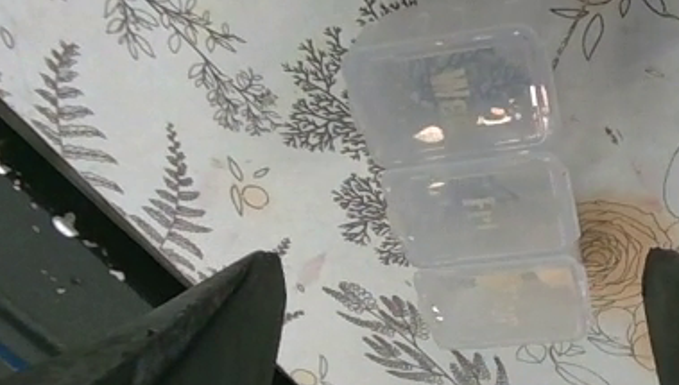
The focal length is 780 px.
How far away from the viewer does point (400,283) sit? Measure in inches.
about 8.5 inches
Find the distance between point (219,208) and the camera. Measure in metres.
about 0.213 metres
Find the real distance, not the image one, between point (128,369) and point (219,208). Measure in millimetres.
about 122 millimetres
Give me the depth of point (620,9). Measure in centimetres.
about 15.3 centimetres
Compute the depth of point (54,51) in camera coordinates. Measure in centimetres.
about 19.2 centimetres
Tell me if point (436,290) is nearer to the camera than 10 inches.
yes
